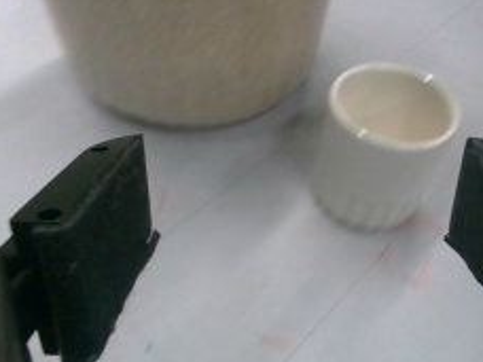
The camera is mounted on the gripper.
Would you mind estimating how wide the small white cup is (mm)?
57 millimeters
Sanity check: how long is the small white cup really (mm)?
87 millimeters
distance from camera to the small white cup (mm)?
261 millimeters
